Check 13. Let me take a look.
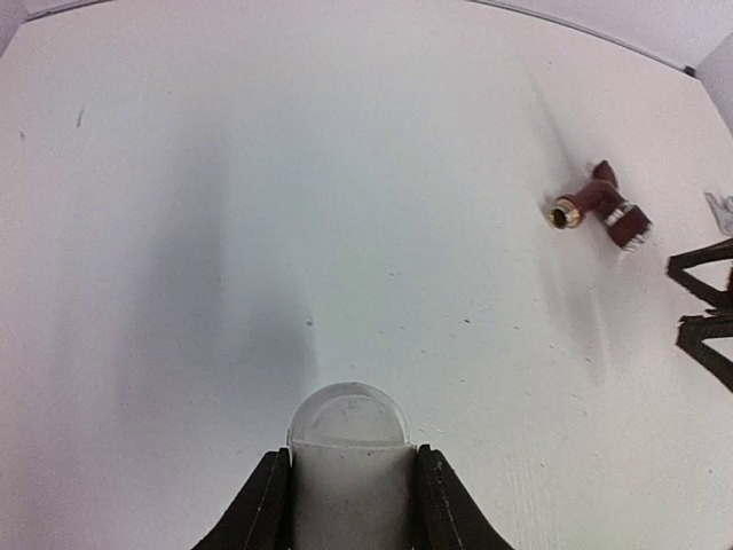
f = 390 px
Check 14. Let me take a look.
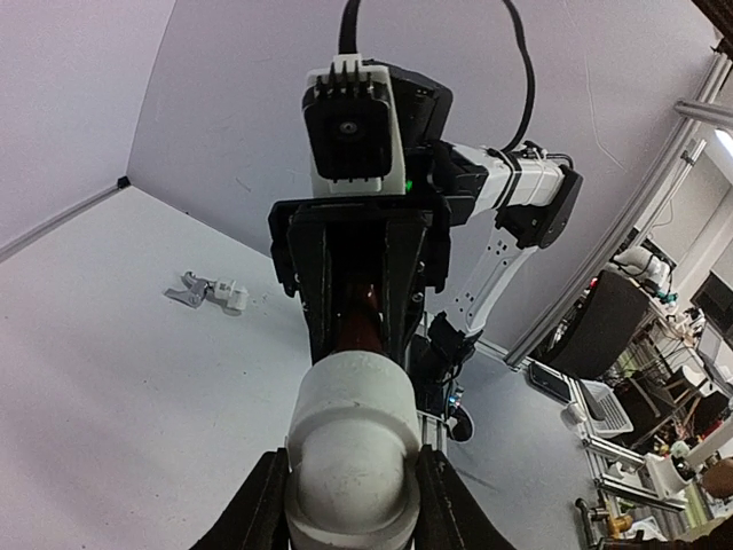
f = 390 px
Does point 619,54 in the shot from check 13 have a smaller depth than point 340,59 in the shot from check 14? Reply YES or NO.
NO
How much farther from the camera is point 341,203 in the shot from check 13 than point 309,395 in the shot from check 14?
0.170 meters
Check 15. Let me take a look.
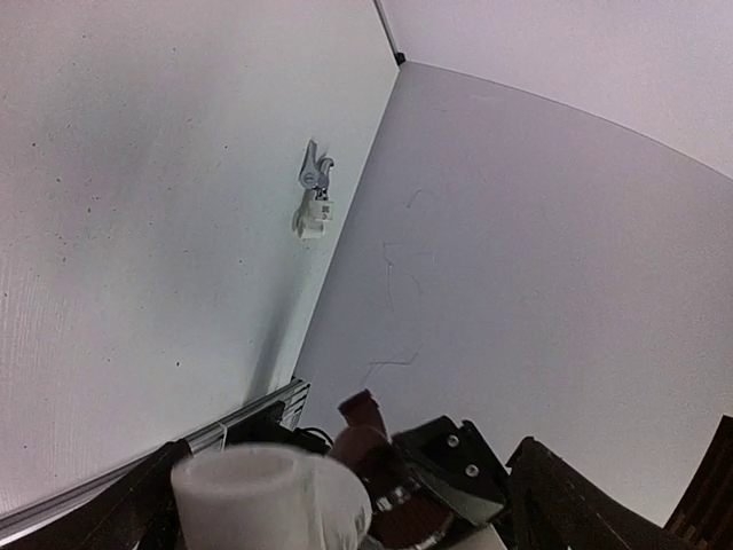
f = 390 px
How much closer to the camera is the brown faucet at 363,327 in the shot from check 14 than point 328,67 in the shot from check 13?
0.148 meters
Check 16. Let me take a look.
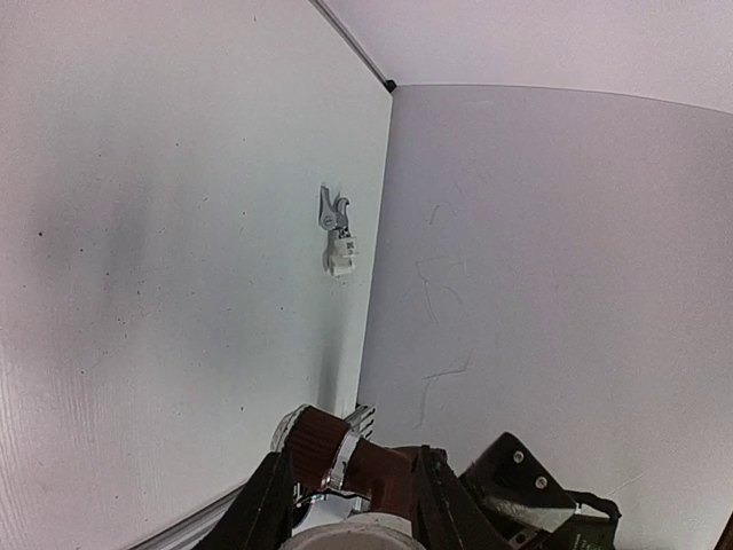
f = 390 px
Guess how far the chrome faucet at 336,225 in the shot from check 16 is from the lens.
Approx. 0.610 meters
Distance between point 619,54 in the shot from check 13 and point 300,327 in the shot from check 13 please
Approx. 0.589 meters
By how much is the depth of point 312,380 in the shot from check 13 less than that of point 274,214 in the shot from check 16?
0.264 meters
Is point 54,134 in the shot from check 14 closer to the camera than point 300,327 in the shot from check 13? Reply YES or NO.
NO
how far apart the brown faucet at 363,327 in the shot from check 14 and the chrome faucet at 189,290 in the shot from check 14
Approx. 0.538 meters
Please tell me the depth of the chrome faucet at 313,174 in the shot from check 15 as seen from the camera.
Approx. 0.547 meters
